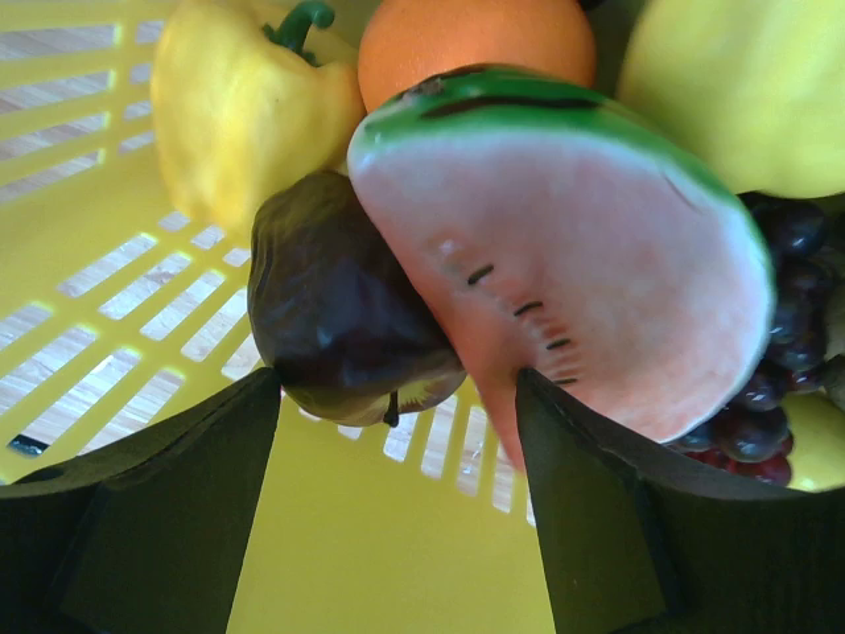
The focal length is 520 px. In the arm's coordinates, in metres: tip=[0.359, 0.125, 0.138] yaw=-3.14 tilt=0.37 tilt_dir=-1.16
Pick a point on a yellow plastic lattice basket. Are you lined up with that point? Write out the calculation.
Yellow plastic lattice basket: at (400, 527)
Where the gripper would land: (396, 381)
Offset right in the image ≈ 0.003 m
Offset up in the image ≈ -0.052 m
Image right, in the arm's axes = (cos(yaw), sin(yaw)) = (cos(-3.14), sin(-3.14)) = (-1.000, -0.002)
Image up, in the arm's axes = (-sin(yaw), cos(yaw)) = (0.002, -1.000)
Move = offset right × image right + offset up × image up = 0.003 × (-1.000, -0.002) + (-0.052) × (0.002, -1.000) = (-0.003, 0.052) m
New position = tip + move = (0.359, 0.125) + (-0.003, 0.052) = (0.356, 0.177) m
Distance to move = √((-0.003)² + 0.052²) = 0.052 m
Lined up (within 0.02 m)? 0.052 ≥ 0.02, so no
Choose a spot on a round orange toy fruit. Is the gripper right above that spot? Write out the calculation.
Round orange toy fruit: at (415, 40)
Where the gripper would land: (396, 381)
Offset right in the image ≈ -0.001 m
Offset up in the image ≈ 0.086 m
Image right, in the arm's axes = (cos(yaw), sin(yaw)) = (cos(-3.14), sin(-3.14)) = (-1.000, -0.002)
Image up, in the arm's axes = (-sin(yaw), cos(yaw)) = (0.002, -1.000)
Move = offset right × image right + offset up × image up = -0.001 × (-1.000, -0.002) + 0.086 × (0.002, -1.000) = (0.001, -0.086) m
New position = tip + move = (0.359, 0.125) + (0.001, -0.086) = (0.360, 0.039) m
Distance to move = √(0.001² + (-0.086)²) = 0.086 m
Lined up (within 0.02 m)? 0.086 ≥ 0.02, so no
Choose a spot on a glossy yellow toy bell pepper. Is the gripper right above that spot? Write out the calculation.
Glossy yellow toy bell pepper: at (247, 119)
Where the gripper would land: (396, 381)
Offset right in the image ≈ -0.055 m
Offset up in the image ≈ 0.063 m
Image right, in the arm's axes = (cos(yaw), sin(yaw)) = (cos(-3.14), sin(-3.14)) = (-1.000, -0.002)
Image up, in the arm's axes = (-sin(yaw), cos(yaw)) = (0.002, -1.000)
Move = offset right × image right + offset up × image up = -0.055 × (-1.000, -0.002) + 0.063 × (0.002, -1.000) = (0.055, -0.063) m
New position = tip + move = (0.359, 0.125) + (0.055, -0.063) = (0.414, 0.062) m
Distance to move = √(0.055² + (-0.063)²) = 0.084 m
Lined up (within 0.02 m)? 0.084 ≥ 0.02, so no
